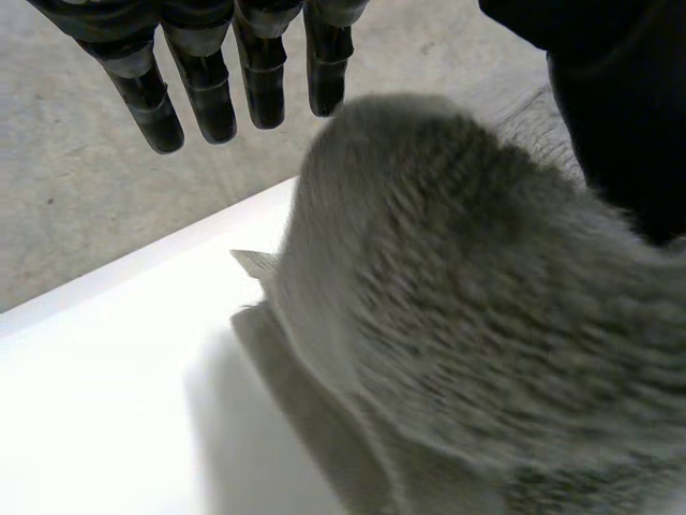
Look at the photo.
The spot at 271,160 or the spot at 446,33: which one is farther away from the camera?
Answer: The spot at 446,33.
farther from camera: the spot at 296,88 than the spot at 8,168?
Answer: Yes.
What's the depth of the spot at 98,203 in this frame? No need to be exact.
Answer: 54 centimetres.
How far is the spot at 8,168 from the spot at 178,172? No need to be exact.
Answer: 19 centimetres.
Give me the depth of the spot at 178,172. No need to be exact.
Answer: 58 centimetres.
